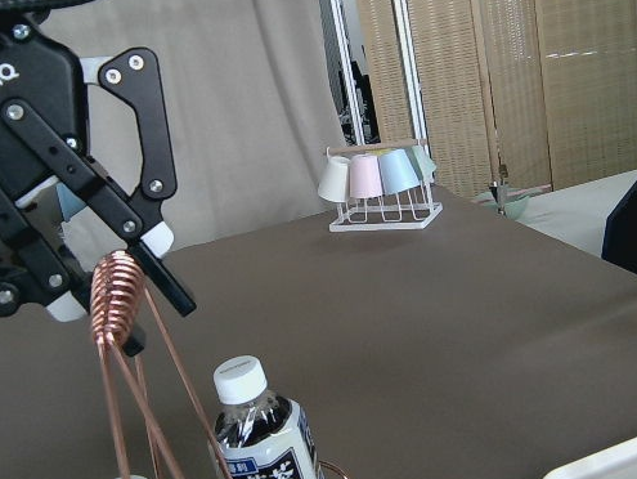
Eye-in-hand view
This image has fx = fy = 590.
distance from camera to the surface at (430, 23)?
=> 189 cm.
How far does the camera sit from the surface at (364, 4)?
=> 197 cm.
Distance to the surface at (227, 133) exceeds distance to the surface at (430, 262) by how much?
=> 98 cm.
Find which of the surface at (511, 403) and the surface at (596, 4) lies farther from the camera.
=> The surface at (596, 4).
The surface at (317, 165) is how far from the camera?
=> 208 cm.
